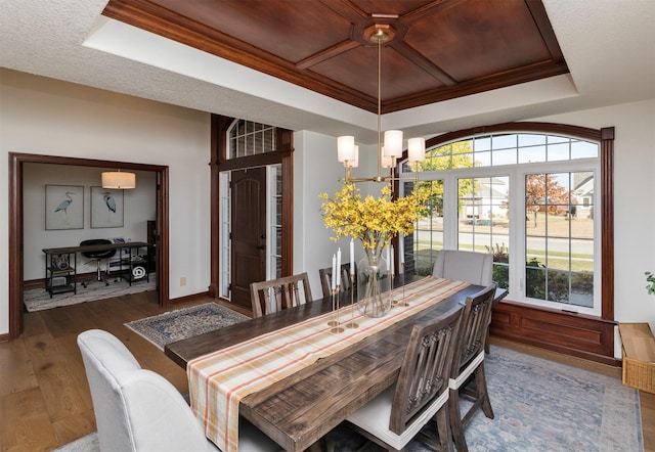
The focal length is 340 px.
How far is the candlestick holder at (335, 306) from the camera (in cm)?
206.1
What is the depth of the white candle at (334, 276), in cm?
194.0
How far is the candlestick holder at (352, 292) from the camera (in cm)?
205.7
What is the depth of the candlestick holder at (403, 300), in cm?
250.4
